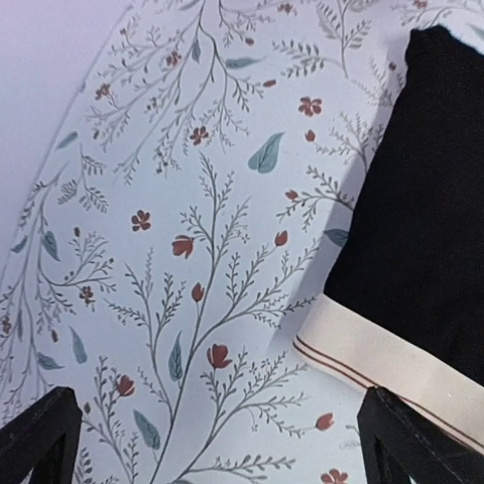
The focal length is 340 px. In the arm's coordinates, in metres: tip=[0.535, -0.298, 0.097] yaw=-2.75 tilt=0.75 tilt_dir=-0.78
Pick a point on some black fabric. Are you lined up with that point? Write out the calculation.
Black fabric: pixel (440, 264)
Spot straight below the gripper: (280, 365)
Gap right in the picture ≈ 0.090 m
Gap up in the picture ≈ 0.050 m
Picture right, in the arm's axes = (cos(yaw), sin(yaw)) = (cos(-2.75), sin(-2.75)) = (-0.924, -0.382)
Picture up, in the arm's axes = (-sin(yaw), cos(yaw)) = (0.382, -0.924)
Move = gap right · picture right + gap up · picture up = 0.090 · (-0.924, -0.382) + 0.050 · (0.382, -0.924) = (-0.064, -0.081) m
New position = tip + move = (0.535, -0.298) + (-0.064, -0.081) = (0.471, -0.379) m
Distance to move = √((-0.064)² + (-0.081)²) = 0.103 m
Lined up (within 0.02 m)? 0.103 ≥ 0.02, so no
